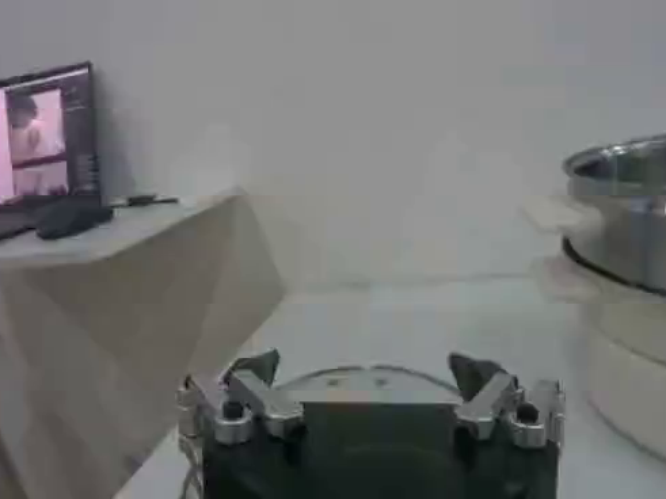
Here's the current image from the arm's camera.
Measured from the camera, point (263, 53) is 73 cm away.
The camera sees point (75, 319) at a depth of 102 cm.
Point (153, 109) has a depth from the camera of 82 cm.
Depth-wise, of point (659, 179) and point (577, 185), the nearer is point (577, 185).
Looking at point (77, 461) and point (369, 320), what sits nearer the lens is point (369, 320).
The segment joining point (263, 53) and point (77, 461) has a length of 115 cm.
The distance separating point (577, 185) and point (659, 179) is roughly 17 cm.
